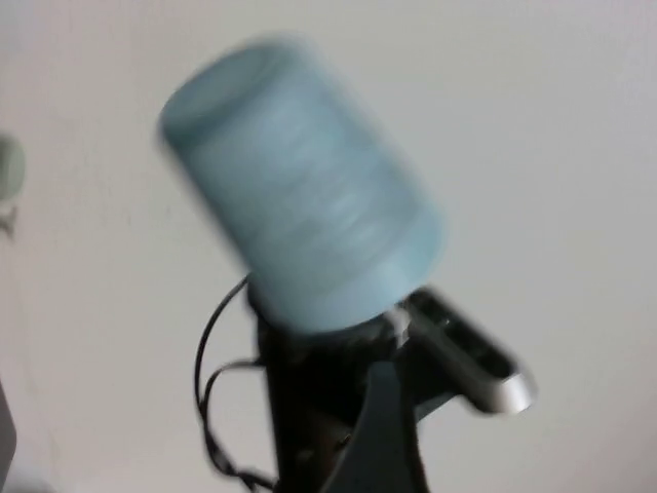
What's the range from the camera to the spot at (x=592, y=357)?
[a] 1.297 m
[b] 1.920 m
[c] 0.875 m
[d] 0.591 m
[d] 0.591 m
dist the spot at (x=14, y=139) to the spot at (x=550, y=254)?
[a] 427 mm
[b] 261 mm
[a] 427 mm
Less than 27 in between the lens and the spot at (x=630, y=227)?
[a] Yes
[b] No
[a] Yes
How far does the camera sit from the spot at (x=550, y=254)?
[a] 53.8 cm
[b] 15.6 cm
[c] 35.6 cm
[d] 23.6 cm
[a] 53.8 cm
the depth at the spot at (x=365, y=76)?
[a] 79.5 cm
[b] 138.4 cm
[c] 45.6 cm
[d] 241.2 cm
[c] 45.6 cm
